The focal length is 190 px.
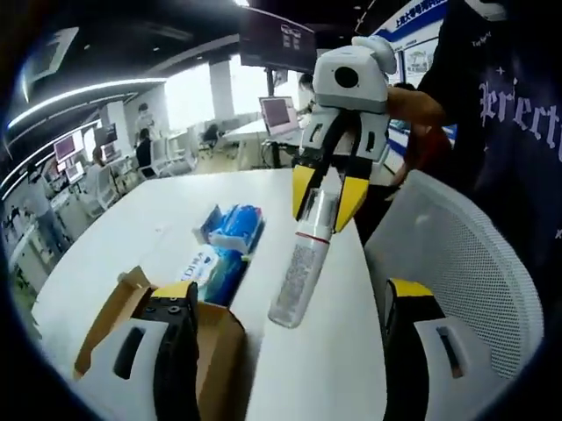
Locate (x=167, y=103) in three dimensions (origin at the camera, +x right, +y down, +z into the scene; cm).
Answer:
(-373.2, -303.4, 418.0)

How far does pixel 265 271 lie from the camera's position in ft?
1.184

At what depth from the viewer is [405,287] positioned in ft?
0.288

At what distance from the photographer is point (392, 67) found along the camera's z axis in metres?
0.128

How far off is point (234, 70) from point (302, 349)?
5.625 metres

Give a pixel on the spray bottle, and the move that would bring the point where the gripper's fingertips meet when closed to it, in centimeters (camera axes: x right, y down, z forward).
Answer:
[303,263], offset (1.3, -0.5, 1.1)

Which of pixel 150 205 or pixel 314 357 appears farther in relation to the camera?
pixel 150 205

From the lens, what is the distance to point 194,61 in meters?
3.547

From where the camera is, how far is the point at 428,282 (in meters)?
0.204

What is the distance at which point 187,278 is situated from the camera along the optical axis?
0.267 m

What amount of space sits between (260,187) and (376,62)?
2.063 feet

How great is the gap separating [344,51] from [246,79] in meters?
5.300

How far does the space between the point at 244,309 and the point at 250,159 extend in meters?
2.337

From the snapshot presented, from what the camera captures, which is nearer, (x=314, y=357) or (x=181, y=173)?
(x=314, y=357)

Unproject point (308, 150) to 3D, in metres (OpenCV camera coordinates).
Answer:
(0.019, -0.051, 0.174)

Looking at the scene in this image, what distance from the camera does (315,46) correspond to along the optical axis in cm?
90.8

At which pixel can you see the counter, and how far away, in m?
(158, 219), 0.549 m

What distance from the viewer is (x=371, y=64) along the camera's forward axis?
11.4 centimetres

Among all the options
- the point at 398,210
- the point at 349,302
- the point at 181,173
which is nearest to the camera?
the point at 349,302
